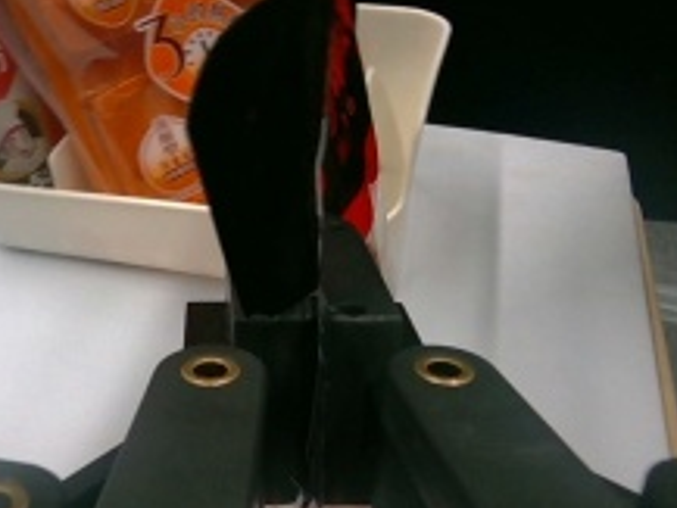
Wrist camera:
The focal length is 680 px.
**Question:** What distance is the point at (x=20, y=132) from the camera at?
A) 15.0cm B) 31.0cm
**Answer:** B) 31.0cm

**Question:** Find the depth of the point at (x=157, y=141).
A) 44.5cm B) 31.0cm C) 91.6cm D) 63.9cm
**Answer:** B) 31.0cm

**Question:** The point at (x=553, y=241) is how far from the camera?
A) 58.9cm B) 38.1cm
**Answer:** B) 38.1cm

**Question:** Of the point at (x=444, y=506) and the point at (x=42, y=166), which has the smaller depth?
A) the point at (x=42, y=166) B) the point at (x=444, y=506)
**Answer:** B) the point at (x=444, y=506)

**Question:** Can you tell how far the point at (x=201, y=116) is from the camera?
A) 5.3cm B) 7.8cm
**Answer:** B) 7.8cm

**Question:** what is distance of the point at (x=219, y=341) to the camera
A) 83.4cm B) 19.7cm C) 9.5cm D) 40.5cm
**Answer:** C) 9.5cm

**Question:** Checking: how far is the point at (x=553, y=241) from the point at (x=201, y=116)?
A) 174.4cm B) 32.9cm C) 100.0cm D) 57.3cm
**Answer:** B) 32.9cm

